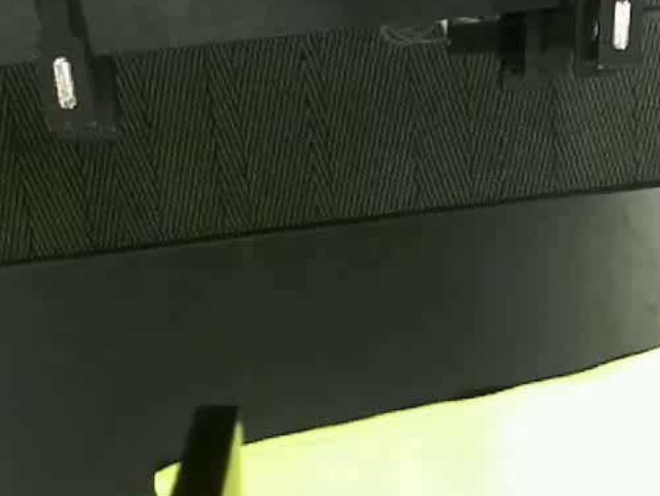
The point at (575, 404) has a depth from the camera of 0.579 m.
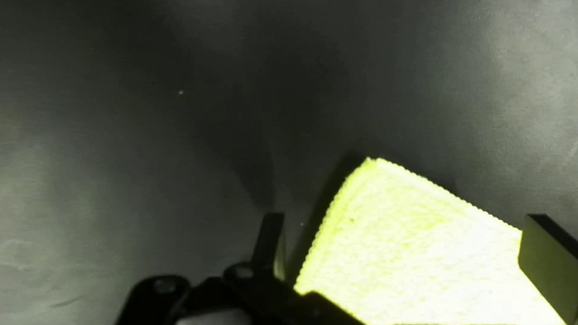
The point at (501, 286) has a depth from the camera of 0.187 m.
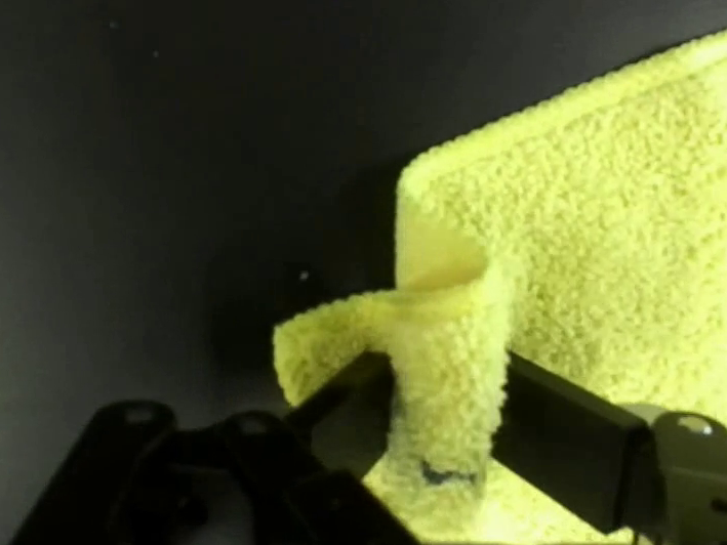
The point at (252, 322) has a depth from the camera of 0.161 m.
